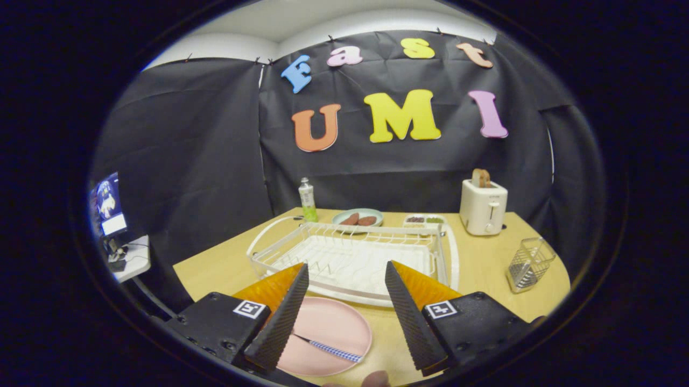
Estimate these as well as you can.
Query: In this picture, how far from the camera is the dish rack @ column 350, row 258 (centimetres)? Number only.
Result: 41.6
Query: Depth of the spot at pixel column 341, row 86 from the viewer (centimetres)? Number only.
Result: 79.0
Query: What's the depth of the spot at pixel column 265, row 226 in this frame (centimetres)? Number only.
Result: 70.1
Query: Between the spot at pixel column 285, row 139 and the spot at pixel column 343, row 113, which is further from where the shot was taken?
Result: spot at pixel column 285, row 139
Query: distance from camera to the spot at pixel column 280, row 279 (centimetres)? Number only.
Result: 10.9
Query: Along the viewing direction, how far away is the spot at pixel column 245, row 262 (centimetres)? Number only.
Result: 40.1
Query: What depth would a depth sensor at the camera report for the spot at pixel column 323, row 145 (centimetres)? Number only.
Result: 91.4
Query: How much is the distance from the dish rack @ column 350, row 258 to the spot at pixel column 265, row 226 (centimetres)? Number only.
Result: 47.3
